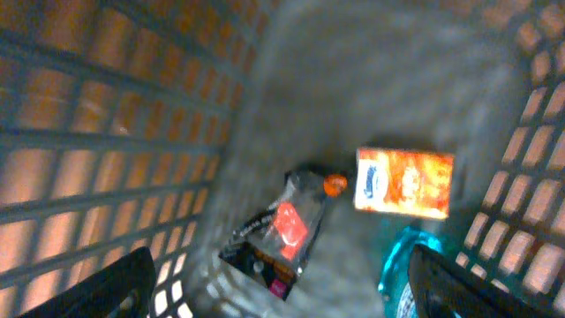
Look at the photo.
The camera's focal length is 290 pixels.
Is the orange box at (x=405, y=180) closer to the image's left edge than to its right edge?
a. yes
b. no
b.
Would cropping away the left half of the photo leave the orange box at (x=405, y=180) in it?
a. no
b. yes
b.
